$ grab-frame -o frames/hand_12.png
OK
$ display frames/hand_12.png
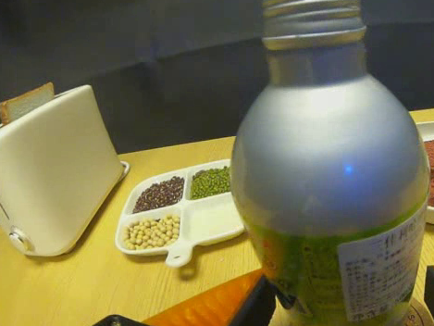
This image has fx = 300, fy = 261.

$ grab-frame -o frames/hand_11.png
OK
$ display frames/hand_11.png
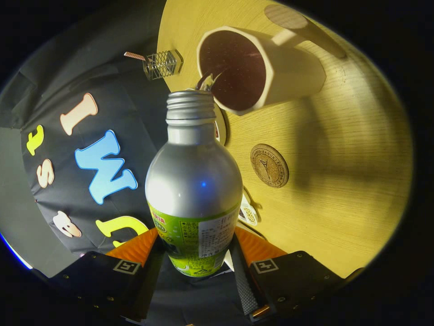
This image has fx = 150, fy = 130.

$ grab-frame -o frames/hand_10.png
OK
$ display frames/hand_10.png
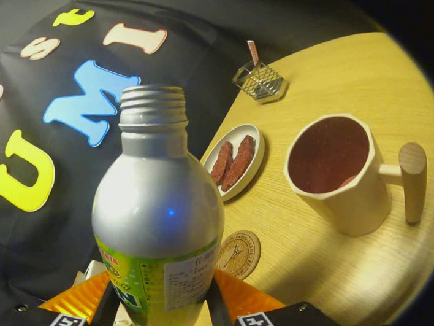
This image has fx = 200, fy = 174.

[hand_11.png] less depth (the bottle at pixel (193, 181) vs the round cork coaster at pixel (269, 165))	the bottle
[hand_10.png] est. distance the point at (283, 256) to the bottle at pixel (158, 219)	8.6 inches
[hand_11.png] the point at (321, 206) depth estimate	7.1 inches
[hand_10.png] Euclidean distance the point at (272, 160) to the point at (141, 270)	13.1 inches
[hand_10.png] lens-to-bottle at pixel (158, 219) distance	2.7 inches
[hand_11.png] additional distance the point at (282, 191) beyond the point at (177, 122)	7.3 inches
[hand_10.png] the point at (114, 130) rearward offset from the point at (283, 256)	15.6 inches
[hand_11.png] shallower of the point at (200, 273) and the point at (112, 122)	the point at (200, 273)
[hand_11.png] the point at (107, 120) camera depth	21.1 inches
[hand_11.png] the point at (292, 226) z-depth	10.4 inches
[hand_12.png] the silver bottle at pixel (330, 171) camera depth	2.6 inches
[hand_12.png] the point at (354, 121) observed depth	2.6 inches
